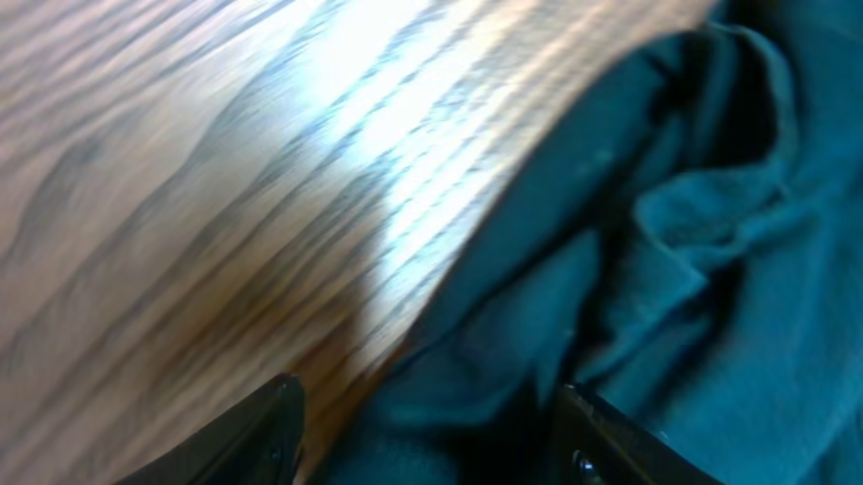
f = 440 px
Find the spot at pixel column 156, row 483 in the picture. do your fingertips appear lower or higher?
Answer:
higher
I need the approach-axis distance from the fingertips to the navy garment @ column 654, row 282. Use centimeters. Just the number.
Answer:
3.5
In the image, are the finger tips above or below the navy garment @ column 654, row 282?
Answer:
below
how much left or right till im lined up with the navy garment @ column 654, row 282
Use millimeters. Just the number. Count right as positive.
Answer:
63
